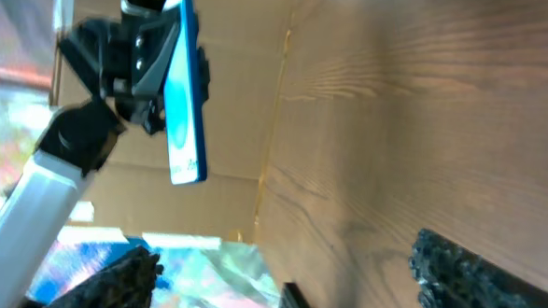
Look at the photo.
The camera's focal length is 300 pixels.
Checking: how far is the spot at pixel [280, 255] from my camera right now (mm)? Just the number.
721
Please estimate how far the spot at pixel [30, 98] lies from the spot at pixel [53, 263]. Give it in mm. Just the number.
469
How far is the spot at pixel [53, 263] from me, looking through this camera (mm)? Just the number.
852
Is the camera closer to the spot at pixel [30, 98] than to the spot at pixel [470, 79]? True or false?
False
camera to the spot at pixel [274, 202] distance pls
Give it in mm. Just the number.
829
